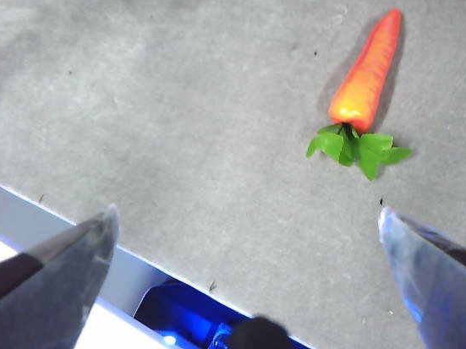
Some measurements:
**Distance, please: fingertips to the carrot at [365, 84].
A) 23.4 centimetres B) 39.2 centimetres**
A

